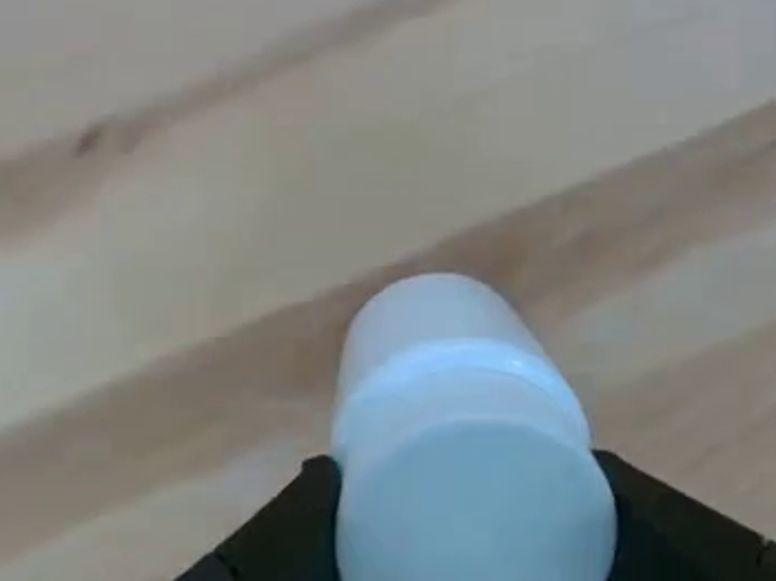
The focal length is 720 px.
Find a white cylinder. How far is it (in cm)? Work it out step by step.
Position in the image: (475, 542)
Edge pixels: (345, 473), (595, 463)
Apparent size = sqrt((595 - 345)**2 + (473 - 463)**2) = 250 px
Real size ~ 3.0 cm
Depth = focal length * real size / apparent size = 720 * 3.0 / 250 = 8.6 cm
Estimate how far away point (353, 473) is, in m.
0.088
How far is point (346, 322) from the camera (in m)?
0.152
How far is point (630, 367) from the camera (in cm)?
16.3
